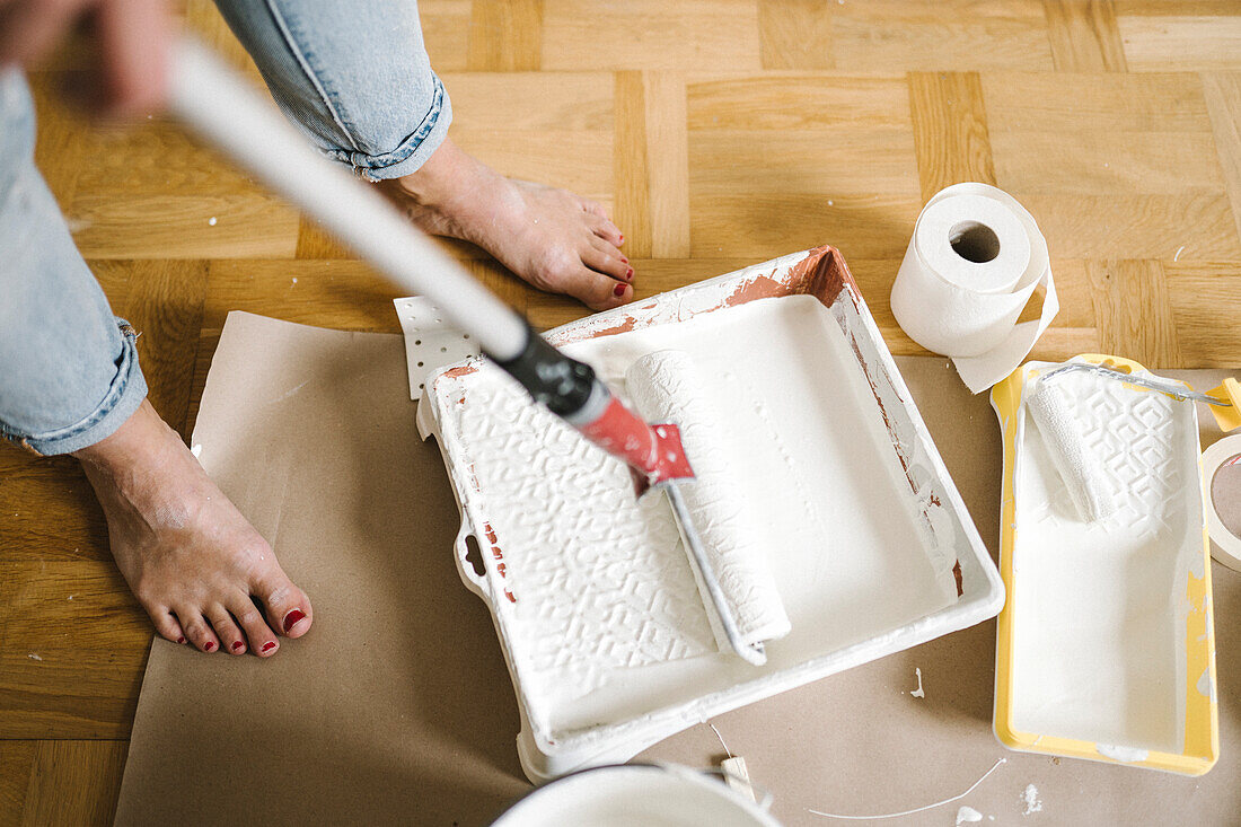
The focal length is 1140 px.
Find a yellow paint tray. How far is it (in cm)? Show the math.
Location: (1107, 582)
Edge pixels: (1092, 355), (1118, 762)
Span in the image = √((1118 - 1092)² + (762 - 355)²) = 408 px
Real span ≈ 28.1 cm
Distance from the camera = focal length × real span / span in the image = 1140 × 28.1 / 408 = 78.5 cm
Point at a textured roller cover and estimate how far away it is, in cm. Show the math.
Location: (712, 494)
Edge pixels: (658, 353), (767, 639)
Span in the image = √((767 - 658)² + (639 - 353)²) = 306 px
Real span ≈ 20.4 cm
Distance from the camera = focal length × real span / span in the image = 1140 × 20.4 / 306 = 76.0 cm
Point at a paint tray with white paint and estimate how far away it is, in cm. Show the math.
Location: (627, 551)
Edge pixels: (487, 600), (925, 427)
Span in the image = √((925 - 487)² + (600 - 427)²) = 471 px
Real span ≈ 32.3 cm
Distance from the camera = focal length × real span / span in the image = 1140 × 32.3 / 471 = 78.2 cm
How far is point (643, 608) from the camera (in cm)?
76.2
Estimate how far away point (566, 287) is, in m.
0.92
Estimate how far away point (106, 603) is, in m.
0.84
